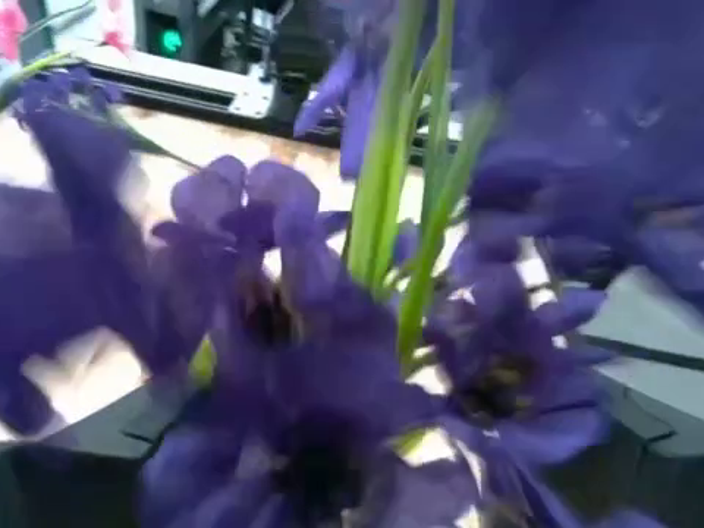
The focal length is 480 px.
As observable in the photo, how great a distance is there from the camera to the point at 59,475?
0.039 meters

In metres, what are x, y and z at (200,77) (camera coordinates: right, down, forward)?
(-0.255, -0.315, 0.788)

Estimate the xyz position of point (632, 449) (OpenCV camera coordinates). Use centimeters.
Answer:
(3.7, 2.4, 6.3)

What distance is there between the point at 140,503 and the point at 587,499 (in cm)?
6.3

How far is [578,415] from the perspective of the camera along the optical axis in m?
0.074

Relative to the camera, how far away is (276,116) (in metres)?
0.693

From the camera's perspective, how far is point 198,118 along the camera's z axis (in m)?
0.689

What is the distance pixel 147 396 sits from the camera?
6.9cm

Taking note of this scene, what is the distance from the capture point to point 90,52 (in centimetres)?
75.3

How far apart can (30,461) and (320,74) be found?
0.670 meters

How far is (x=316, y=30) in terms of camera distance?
600 mm

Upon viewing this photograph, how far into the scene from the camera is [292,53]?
612 mm

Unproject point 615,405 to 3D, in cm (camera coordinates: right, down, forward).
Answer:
(3.9, 2.1, 7.1)

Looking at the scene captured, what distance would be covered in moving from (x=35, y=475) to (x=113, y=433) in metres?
0.023

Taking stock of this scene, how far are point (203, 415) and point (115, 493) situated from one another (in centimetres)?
2.3

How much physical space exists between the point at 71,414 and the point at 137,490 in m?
0.357

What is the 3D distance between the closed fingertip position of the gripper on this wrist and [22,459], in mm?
81

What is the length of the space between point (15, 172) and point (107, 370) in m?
0.304

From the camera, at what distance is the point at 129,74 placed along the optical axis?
0.728 metres
